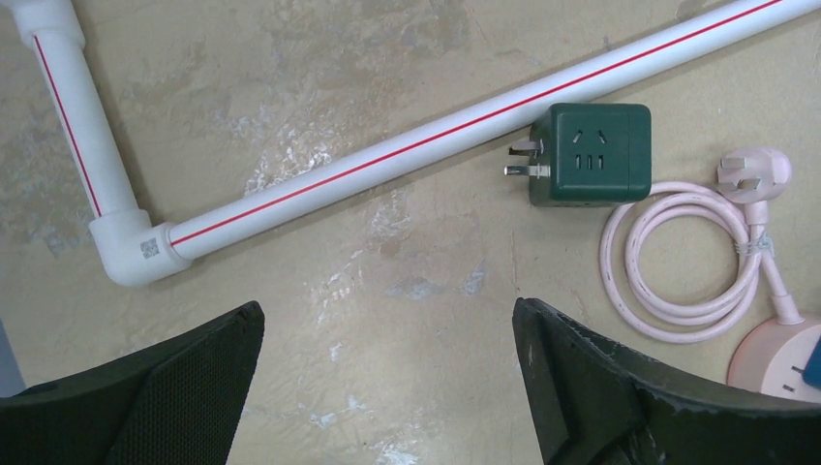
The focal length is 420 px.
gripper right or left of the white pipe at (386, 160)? right
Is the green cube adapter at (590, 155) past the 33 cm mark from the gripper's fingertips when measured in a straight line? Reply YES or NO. NO.
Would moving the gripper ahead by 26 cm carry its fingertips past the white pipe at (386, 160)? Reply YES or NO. YES.
